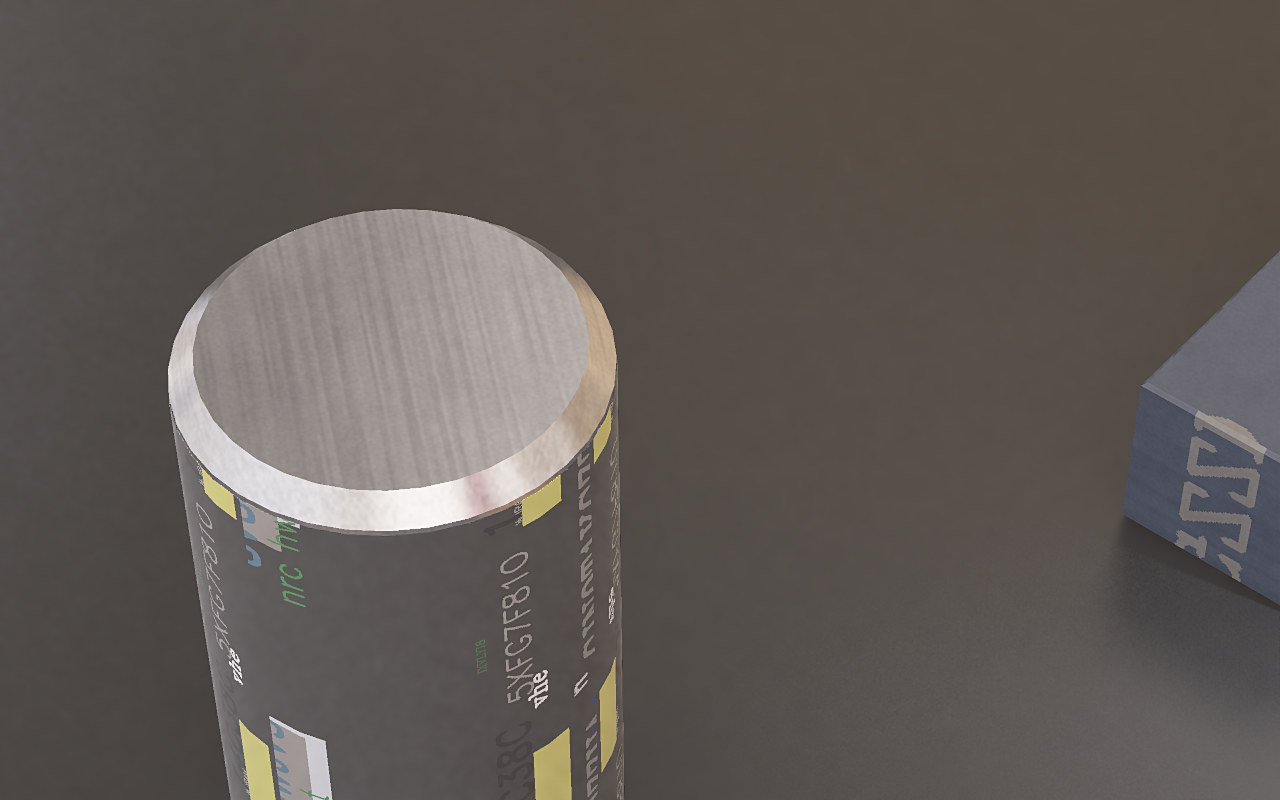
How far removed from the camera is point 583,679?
0.520 meters

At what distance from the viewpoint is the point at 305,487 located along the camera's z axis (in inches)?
18.66

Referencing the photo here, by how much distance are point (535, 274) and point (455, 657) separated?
0.191 ft

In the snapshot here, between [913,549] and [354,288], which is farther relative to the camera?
[913,549]

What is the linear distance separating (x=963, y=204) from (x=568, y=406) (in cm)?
22.5

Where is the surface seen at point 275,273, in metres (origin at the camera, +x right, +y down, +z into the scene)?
(-0.054, -0.019, 0.503)

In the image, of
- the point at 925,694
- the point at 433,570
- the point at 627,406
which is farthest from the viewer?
the point at 627,406

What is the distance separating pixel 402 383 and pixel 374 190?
0.213 m

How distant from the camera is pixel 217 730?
59.8cm

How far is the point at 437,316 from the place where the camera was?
496 mm

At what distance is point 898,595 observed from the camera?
61.9 centimetres

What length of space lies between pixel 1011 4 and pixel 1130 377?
11.5cm

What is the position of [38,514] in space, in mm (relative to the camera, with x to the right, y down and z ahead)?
(-113, 22, 634)

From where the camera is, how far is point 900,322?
2.190 ft

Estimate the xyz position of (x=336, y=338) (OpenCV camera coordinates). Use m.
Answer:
(-0.045, -0.009, 0.493)

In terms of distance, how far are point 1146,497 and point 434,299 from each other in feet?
0.587

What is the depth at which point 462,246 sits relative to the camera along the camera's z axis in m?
0.507

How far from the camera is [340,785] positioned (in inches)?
20.37

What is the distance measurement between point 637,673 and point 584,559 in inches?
4.29

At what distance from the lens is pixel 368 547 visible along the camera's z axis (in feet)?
1.559

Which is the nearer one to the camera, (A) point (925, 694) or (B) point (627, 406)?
(A) point (925, 694)

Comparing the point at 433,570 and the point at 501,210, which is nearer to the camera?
the point at 433,570

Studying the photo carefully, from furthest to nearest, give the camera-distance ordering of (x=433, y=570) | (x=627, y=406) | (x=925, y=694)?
(x=627, y=406) → (x=925, y=694) → (x=433, y=570)
